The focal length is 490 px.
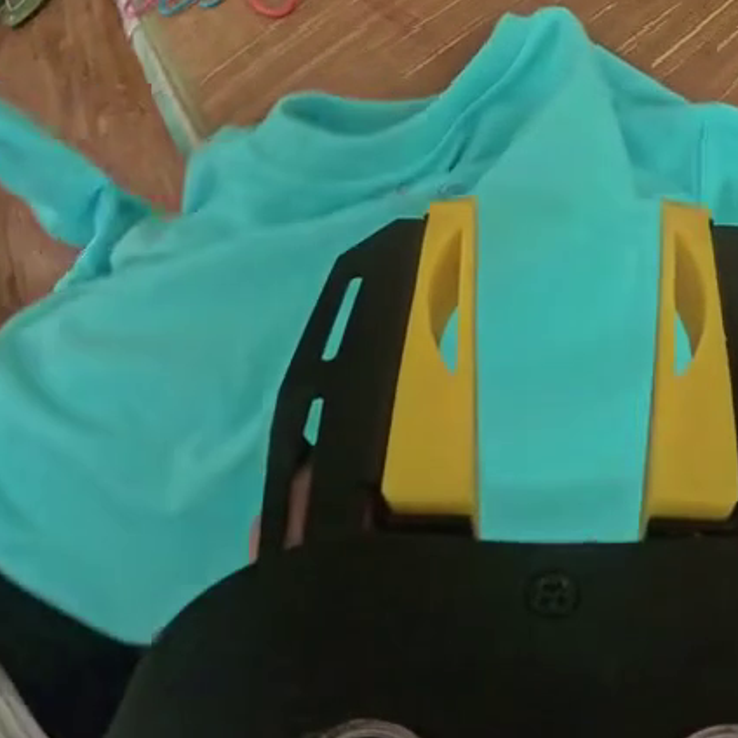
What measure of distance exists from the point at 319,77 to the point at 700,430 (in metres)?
0.36

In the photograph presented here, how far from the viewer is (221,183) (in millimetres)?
304

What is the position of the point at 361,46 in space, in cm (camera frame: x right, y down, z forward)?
(-2.1, -23.9, 32.5)

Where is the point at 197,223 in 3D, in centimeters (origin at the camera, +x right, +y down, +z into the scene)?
(-11.2, -8.3, 30.3)

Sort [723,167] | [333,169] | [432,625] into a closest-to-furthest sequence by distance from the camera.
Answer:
[432,625]
[723,167]
[333,169]

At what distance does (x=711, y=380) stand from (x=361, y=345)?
0.192 ft

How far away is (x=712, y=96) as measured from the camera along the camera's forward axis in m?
0.23

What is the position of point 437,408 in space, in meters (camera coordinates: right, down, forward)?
(0.010, 0.006, 0.077)

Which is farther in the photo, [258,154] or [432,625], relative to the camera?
[258,154]

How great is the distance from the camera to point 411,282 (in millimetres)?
93

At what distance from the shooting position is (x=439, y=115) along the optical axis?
0.27 metres

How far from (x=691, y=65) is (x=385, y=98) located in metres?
0.22

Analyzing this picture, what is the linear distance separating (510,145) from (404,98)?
10.4cm

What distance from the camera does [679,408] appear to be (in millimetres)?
64

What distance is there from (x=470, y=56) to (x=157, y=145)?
27.5 cm

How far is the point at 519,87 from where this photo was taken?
252 millimetres

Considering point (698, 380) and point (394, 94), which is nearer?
point (698, 380)

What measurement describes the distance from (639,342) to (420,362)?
184 mm

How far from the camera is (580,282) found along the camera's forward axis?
8.71 inches

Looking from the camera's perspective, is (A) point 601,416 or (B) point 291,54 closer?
(A) point 601,416

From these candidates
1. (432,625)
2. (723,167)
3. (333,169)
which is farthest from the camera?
(333,169)

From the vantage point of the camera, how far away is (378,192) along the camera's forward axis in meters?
0.28

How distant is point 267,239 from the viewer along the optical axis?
281mm
